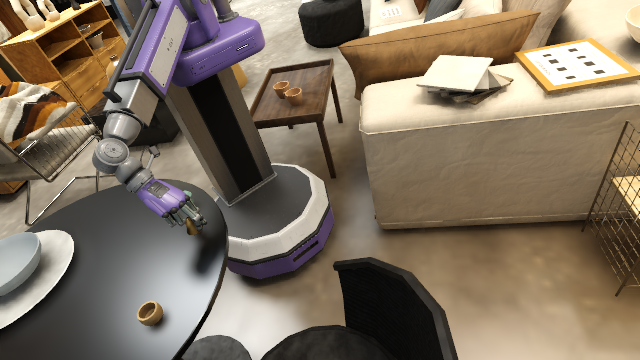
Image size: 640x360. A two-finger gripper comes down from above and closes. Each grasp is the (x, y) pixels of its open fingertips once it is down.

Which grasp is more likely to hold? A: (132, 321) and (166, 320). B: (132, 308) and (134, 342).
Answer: A

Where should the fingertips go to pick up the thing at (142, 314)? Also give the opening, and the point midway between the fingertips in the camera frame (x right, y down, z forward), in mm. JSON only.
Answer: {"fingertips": [[138, 329], [165, 302]], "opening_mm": 68, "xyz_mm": [-350, 282, 747]}

